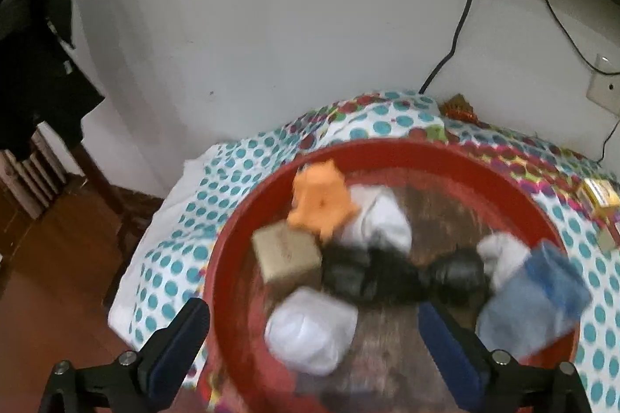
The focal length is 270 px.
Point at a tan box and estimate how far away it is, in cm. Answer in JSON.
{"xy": [289, 256], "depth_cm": 19.6}
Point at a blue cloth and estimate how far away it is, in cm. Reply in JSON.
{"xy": [540, 304], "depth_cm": 12.4}
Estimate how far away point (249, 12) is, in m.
0.363
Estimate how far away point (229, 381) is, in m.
0.147
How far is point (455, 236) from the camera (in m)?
0.242
